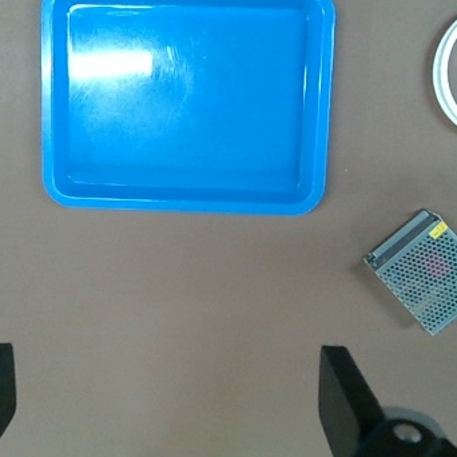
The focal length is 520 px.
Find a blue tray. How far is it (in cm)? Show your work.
Pixel: (187, 88)
Opposite edges: (42, 90), (329, 100)
Size in pixels = sqrt((329 - 42)**2 + (100 - 90)**2) = 287 px
Physical size ~ 33.4 cm
Depth = focal length * physical size / size in pixels = 520 * 33.4 / 287 = 60.5 cm
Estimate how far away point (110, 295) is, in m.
0.664
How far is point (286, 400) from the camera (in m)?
0.678
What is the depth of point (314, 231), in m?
0.646
